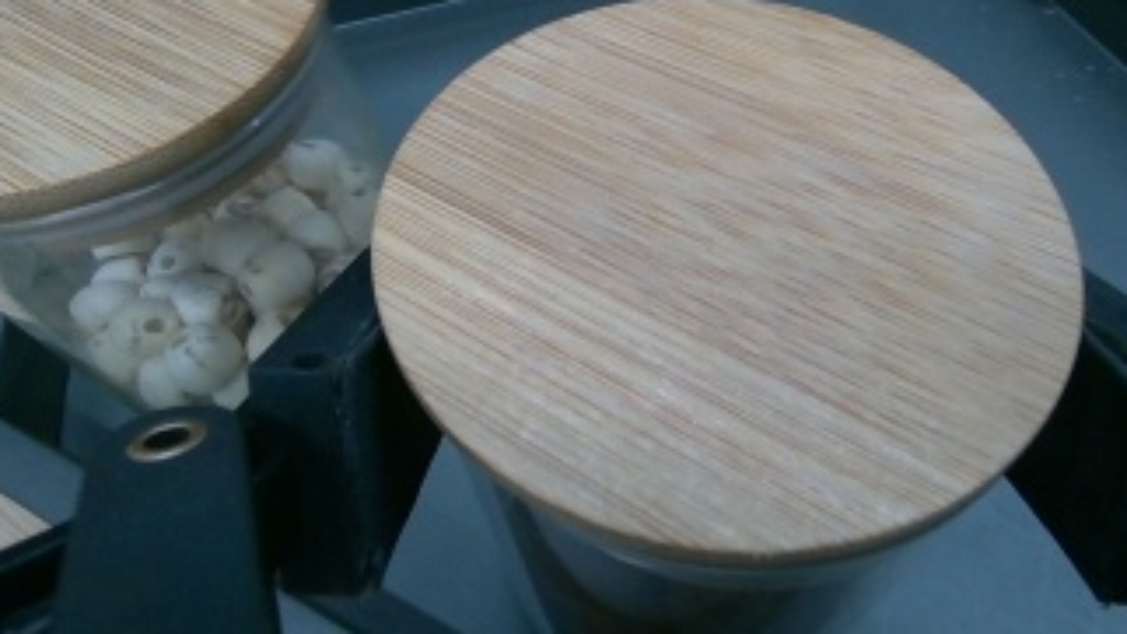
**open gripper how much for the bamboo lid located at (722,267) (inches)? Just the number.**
2.4

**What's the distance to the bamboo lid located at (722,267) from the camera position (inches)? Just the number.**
2.6

